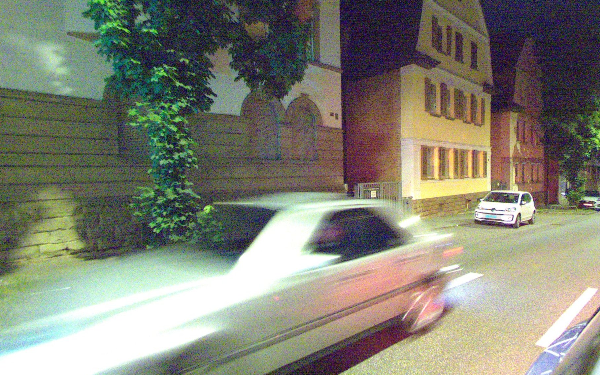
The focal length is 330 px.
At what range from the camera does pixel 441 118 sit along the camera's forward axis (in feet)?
53.6

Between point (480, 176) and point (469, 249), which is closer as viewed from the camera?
point (469, 249)

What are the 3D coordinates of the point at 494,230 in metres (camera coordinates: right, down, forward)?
(7.14, 1.51, 12.21)

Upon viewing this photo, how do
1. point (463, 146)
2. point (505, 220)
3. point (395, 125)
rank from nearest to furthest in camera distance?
point (505, 220), point (395, 125), point (463, 146)

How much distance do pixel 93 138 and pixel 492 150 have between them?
70.9ft

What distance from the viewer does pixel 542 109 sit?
93.3 ft

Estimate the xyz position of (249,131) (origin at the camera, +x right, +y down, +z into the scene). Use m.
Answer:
(-1.42, -1.52, 9.14)

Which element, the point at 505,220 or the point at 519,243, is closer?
the point at 519,243

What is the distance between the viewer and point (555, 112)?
23.2 metres

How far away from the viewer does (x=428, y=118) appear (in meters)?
15.5

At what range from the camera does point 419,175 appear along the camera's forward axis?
49.2 ft

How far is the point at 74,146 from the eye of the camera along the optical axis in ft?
20.5

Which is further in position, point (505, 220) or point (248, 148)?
point (505, 220)

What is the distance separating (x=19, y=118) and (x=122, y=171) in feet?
6.18

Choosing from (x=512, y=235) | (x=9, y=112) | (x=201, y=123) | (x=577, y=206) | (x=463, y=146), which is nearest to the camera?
(x=9, y=112)

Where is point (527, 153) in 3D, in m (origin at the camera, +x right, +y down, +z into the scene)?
(17.43, -2.53, 25.62)

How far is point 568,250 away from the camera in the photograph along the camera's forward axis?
8.32 meters

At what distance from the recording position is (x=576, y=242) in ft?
31.5

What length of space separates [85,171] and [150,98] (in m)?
2.81

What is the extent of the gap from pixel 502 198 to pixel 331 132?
384 inches

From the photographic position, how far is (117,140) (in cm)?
678

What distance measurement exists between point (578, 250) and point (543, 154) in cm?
2502

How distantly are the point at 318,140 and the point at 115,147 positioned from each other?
6.01 meters
